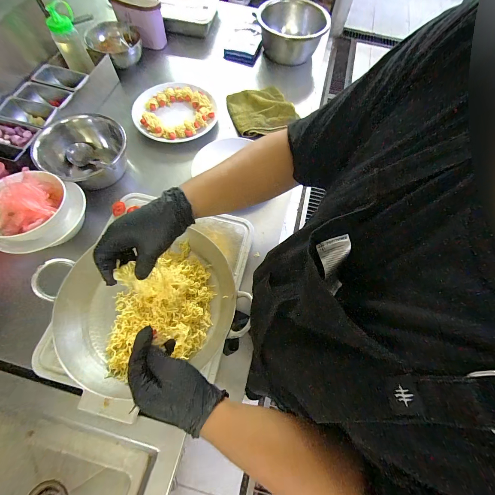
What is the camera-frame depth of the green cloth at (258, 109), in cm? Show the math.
Edge pixels: (232, 124), (292, 103)
Actual size across the line of sight ≈ 20.2 cm
Apparent size = sqrt((292 - 232)^2 + (124 - 103)^2) = 64 px
Focal length ≈ 240 px
Distance from the camera = focal length * actual size / apparent size = 240 * 20.2 / 64 = 75.8 cm
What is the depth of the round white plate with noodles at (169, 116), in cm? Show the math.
Edge pixels: (131, 113), (217, 113)
Actual size across the line of sight ≈ 26.9 cm
Apparent size = 217 - 131 = 86 px
Distance from the camera = focal length * actual size / apparent size = 240 * 26.9 / 86 = 75.1 cm
